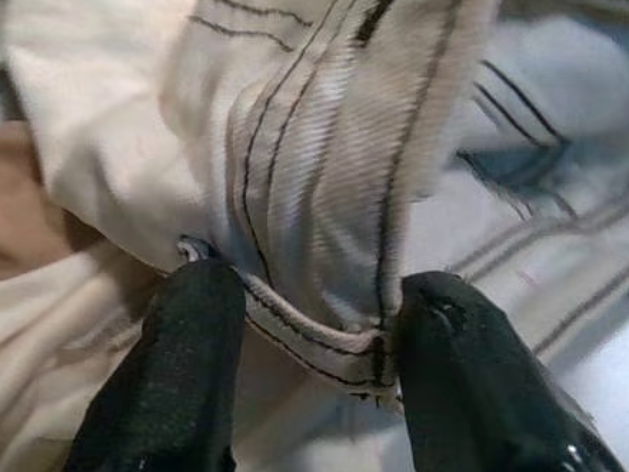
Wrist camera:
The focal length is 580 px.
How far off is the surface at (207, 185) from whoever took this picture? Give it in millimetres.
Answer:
105mm
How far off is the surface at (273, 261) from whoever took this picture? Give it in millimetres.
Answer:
95mm
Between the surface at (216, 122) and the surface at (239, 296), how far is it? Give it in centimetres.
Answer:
4.0cm
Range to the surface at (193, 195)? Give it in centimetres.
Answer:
10.8cm
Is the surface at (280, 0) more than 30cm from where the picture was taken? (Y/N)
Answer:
N
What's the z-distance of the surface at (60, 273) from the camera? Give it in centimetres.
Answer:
15.6cm
